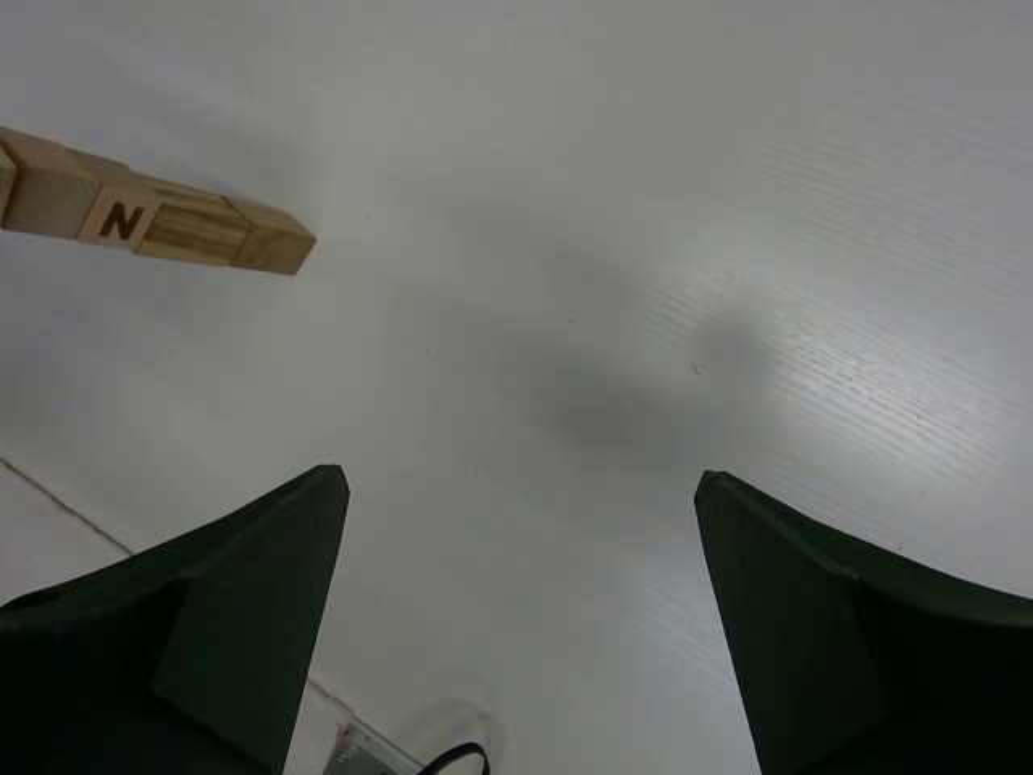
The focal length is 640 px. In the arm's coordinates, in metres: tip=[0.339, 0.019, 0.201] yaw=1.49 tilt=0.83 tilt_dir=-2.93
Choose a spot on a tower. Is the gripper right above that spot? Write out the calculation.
Tower: pixel (162, 222)
Going straight down, the gripper lands at: (636, 408)
Error right in the picture ≈ -0.212 m
Error up in the picture ≈ 0.094 m
Picture right, in the arm's axes = (cos(yaw), sin(yaw)) = (cos(1.49), sin(1.49)) = (0.081, 0.997)
Picture up, in the arm's axes = (-sin(yaw), cos(yaw)) = (-0.997, 0.081)
Move = error right · picture right + error up · picture up = -0.212 · (0.081, 0.997) + 0.094 · (-0.997, 0.081) = (-0.111, -0.204) m
Goal = tip + move = (0.339, 0.019) + (-0.111, -0.204) = (0.228, -0.185) m
Length of the move = √((-0.111)² + (-0.204)²) = 0.232 m
Lined up (within 0.02 m)? 0.232 ≥ 0.02, so no
